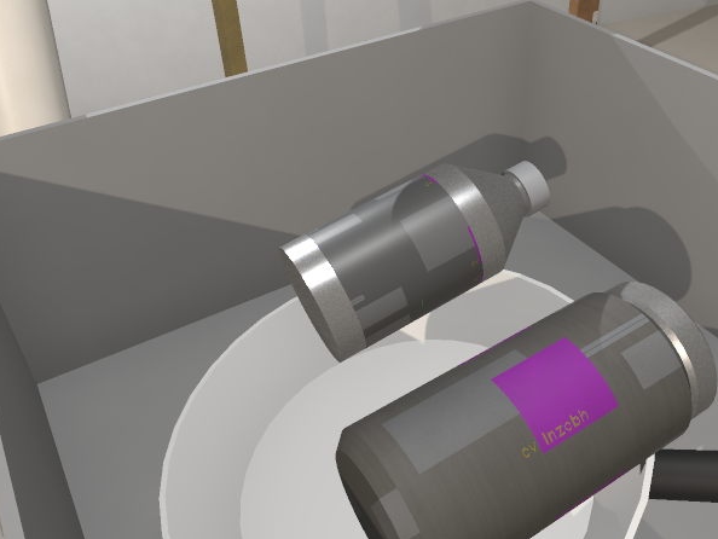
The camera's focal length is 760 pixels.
Q1. Please determine how far apart the bottle located at x=409, y=251 and the jar located at x=522, y=434 are.
A1. 134 millimetres

Q2. How much greater is the camera distance to the surface at x=325, y=44 than to the surface at x=53, y=80?
A2. 2178 millimetres

Q3. What distance separates the bottle located at x=409, y=251 from the camera?
A3. 385 millimetres

Q4. Is it the case that the jar located at x=522, y=434 is closer to the camera than the surface at x=65, y=337? Answer yes or no.
A4. Yes

Q5. What's the depth to the surface at x=319, y=284?
A5. 377 millimetres

Q6. Please determine whether the surface at x=469, y=103 is closer to the camera than the surface at x=57, y=506. Answer yes or no.
A6. No

Q7. Depth reading at the surface at x=698, y=476?
A7. 320 millimetres

Q8. what's the real distance the surface at x=698, y=476 to the surface at x=469, y=103
A8. 324 millimetres

